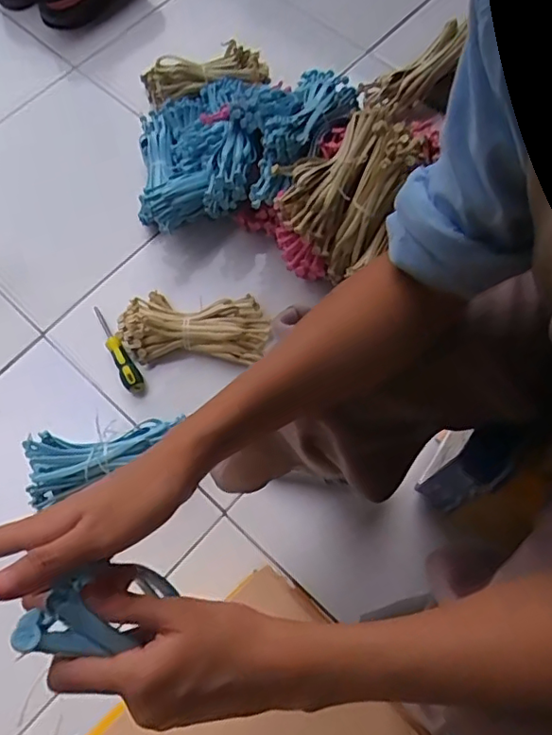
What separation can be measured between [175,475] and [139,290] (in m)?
0.669

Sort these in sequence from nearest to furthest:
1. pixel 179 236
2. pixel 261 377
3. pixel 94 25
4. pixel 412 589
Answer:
pixel 261 377
pixel 412 589
pixel 179 236
pixel 94 25

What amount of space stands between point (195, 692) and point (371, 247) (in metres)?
0.613

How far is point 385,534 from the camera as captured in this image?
2.452ft

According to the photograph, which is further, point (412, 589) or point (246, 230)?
point (246, 230)

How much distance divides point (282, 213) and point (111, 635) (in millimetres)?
598

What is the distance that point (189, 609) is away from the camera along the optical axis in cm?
30.1

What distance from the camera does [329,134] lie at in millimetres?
792

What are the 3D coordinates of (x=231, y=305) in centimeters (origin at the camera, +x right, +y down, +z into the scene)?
(-6.5, -9.0, 82.5)

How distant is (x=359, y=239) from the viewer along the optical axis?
76.4 cm

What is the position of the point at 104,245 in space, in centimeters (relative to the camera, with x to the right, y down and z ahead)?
(-42.2, -30.1, 139.4)

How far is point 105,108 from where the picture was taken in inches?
44.93

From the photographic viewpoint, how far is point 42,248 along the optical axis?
1.272 meters

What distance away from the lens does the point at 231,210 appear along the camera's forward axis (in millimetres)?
837

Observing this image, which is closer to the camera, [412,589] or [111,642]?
[111,642]

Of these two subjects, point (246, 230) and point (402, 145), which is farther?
point (246, 230)

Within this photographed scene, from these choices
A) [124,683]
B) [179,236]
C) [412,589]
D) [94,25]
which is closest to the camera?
[124,683]

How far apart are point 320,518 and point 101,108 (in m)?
0.910

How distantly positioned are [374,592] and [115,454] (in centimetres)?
37.9

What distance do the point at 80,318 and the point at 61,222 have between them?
0.494m

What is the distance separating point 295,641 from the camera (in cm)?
29.9

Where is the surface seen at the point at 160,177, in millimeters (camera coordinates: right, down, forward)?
(-180, -296, 880)

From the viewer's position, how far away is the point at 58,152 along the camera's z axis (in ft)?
3.730
